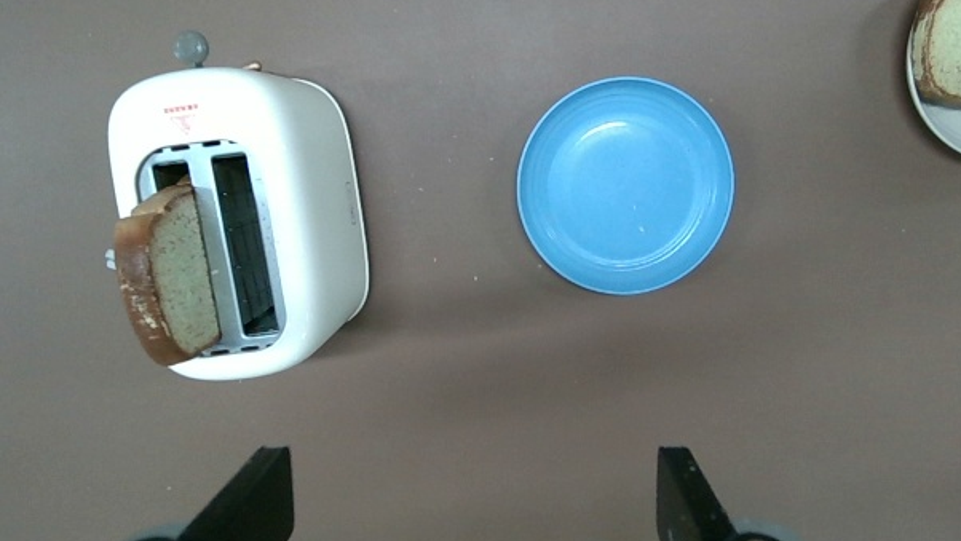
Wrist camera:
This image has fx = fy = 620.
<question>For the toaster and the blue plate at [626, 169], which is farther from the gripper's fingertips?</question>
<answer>the blue plate</answer>
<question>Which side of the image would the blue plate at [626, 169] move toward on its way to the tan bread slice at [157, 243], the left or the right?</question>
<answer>left</answer>
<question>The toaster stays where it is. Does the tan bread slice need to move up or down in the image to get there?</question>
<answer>up</answer>
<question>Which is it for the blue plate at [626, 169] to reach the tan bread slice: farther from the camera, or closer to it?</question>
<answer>closer</answer>
